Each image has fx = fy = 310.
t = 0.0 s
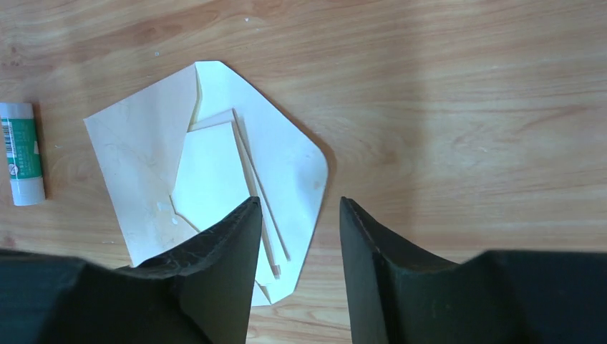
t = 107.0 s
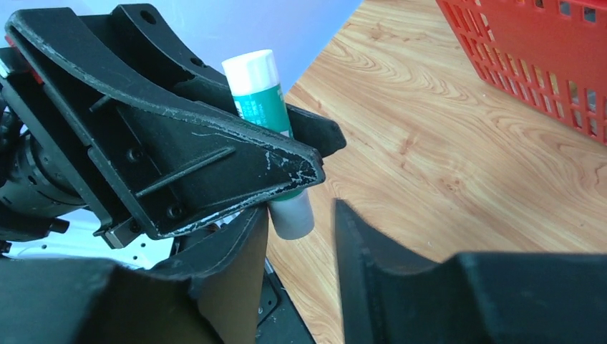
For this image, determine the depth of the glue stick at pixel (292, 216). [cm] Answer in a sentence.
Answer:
I'd estimate 13.6 cm.
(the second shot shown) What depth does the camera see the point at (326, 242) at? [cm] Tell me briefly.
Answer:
Estimated at 46.2 cm.
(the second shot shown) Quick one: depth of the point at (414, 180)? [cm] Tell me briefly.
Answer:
Looks like 41.9 cm.
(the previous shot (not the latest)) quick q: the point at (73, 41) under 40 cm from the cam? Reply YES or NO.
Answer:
YES
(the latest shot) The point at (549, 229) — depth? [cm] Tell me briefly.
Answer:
Somewhere near 31.0 cm.
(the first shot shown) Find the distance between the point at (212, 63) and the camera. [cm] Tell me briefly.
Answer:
18.7 cm or so.
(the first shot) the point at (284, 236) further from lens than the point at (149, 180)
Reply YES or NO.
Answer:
NO
